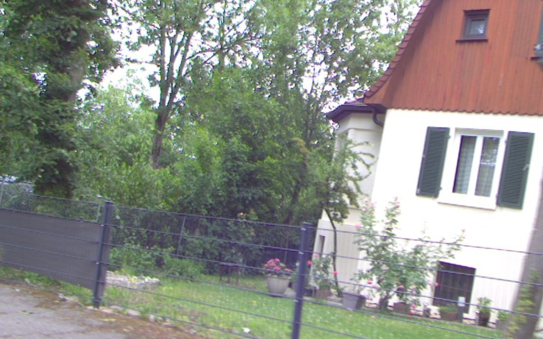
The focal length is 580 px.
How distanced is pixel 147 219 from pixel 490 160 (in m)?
9.19

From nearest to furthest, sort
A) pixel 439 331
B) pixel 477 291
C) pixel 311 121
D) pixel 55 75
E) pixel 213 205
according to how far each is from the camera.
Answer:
pixel 439 331 → pixel 55 75 → pixel 477 291 → pixel 213 205 → pixel 311 121

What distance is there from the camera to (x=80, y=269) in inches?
259

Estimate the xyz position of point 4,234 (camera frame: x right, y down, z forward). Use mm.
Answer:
(-3223, 766, 7180)

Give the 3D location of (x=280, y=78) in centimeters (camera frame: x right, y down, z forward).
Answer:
(30, -279, 1887)

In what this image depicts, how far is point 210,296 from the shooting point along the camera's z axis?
9419 mm

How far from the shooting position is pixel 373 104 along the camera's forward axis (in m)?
13.7

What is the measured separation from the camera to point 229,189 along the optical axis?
54.0 feet

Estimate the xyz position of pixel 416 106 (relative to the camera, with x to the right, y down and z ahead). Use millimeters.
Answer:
(3249, -1346, 12965)

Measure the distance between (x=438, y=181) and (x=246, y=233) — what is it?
6035mm

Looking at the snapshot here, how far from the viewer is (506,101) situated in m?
11.8

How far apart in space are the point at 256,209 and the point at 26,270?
10.6 meters

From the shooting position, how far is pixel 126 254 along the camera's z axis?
1280 cm

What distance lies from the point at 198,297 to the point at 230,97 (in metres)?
8.92

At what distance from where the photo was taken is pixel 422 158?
12.7m

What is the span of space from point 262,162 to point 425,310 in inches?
275

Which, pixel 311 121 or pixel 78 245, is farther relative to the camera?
pixel 311 121

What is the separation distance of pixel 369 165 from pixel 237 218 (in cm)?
538

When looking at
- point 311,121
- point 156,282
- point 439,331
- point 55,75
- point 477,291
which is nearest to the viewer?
point 439,331

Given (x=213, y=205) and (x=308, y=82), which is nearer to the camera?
(x=213, y=205)

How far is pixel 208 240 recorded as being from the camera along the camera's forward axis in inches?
642

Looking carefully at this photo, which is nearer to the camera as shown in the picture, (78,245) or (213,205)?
(78,245)

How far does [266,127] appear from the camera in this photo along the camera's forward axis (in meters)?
17.5
